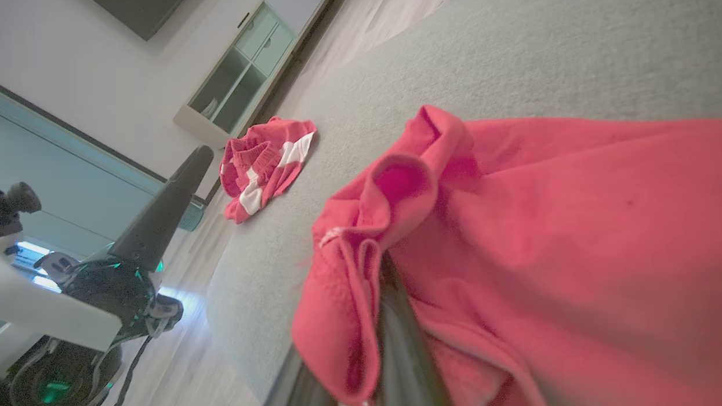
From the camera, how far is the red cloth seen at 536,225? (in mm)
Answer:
Approximately 98 millimetres.
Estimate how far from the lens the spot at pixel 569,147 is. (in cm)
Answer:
About 11.9 centimetres.
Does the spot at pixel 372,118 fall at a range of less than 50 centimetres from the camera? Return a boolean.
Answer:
true
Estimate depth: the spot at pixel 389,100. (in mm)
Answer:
Its depth is about 290 millimetres.
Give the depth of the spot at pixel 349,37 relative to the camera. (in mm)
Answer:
Approximately 1938 millimetres.
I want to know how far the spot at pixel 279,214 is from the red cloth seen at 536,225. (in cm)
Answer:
About 29.1 centimetres apart.
